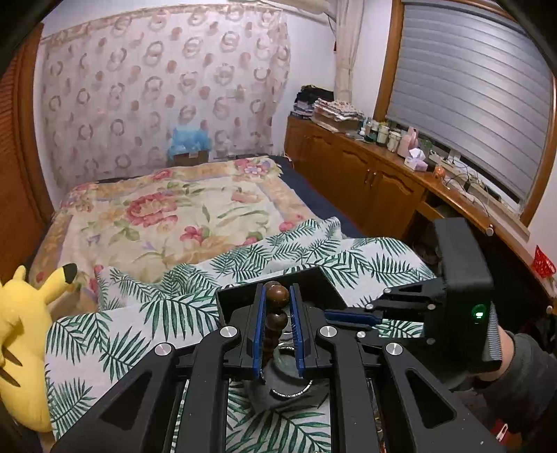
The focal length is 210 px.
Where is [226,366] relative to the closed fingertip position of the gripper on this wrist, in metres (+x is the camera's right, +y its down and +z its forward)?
(-0.018, 0.012, -0.065)

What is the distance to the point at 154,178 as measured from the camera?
1045 millimetres

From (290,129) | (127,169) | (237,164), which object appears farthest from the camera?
(290,129)

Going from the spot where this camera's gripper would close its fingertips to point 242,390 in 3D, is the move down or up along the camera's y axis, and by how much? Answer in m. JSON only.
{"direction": "down", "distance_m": 0.127}

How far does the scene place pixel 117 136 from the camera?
1266mm

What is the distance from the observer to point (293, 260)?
0.61 meters

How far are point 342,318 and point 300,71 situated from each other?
224.2 cm

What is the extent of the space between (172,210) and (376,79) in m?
1.90

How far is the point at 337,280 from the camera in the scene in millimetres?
318

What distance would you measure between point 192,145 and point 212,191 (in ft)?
2.97

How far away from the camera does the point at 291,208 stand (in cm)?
98.6

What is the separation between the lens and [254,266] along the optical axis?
63.9 centimetres

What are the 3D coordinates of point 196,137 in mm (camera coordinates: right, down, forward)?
(-713, -866, 1621)

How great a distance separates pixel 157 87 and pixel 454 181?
7.640 feet

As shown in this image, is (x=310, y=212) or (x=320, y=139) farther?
(x=320, y=139)

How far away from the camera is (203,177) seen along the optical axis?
110.6cm

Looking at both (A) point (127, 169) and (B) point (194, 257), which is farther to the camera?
(A) point (127, 169)

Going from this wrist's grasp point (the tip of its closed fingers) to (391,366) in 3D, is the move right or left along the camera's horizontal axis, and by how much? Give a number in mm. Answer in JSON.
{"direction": "right", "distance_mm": 39}

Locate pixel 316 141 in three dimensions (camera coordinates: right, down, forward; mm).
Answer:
(331, -831, 1707)

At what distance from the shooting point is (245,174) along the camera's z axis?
1205mm

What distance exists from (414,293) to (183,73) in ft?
6.50

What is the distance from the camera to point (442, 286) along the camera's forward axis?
0.17 m

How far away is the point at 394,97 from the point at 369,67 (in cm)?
37.6

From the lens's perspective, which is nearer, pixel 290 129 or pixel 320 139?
pixel 320 139

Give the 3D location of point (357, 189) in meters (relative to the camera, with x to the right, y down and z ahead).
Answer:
(0.574, -0.344, 1.451)

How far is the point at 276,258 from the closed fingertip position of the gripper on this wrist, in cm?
51.0

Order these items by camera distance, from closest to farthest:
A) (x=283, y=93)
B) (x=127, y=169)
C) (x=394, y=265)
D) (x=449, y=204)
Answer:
(x=394, y=265)
(x=449, y=204)
(x=127, y=169)
(x=283, y=93)
